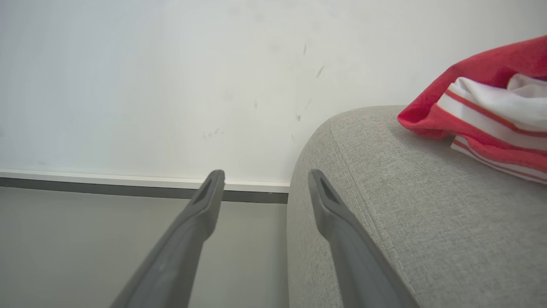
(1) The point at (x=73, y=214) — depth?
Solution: 49.1 centimetres
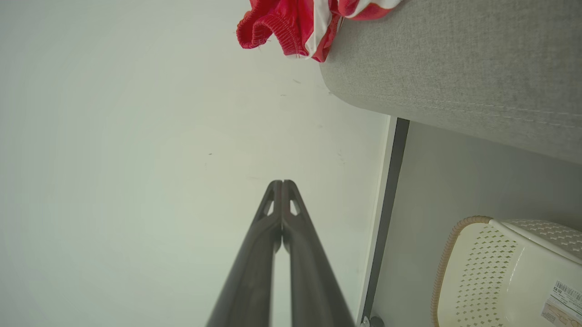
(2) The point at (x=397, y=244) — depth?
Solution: 76.6 centimetres
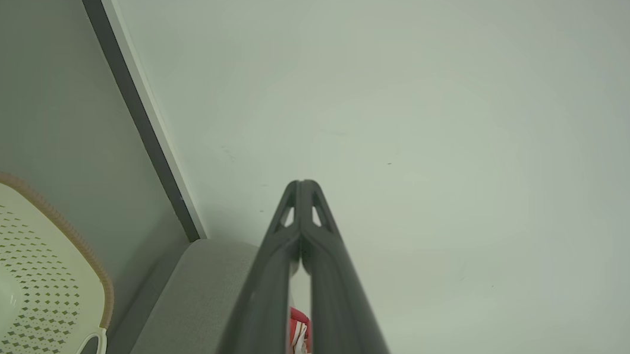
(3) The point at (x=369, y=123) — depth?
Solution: 56.5 centimetres
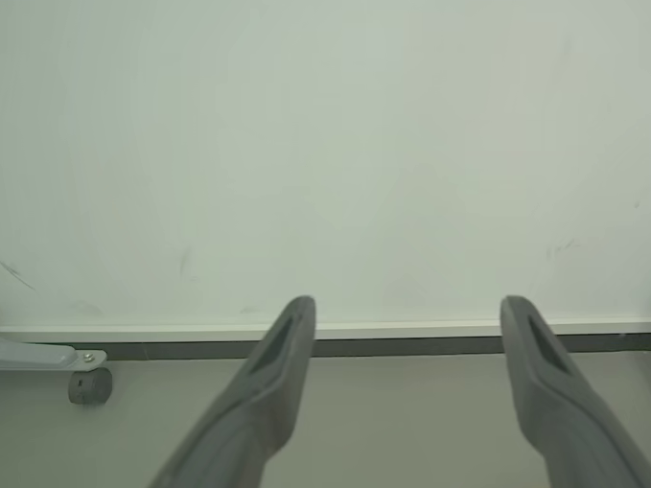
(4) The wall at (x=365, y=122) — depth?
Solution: 60.6 centimetres
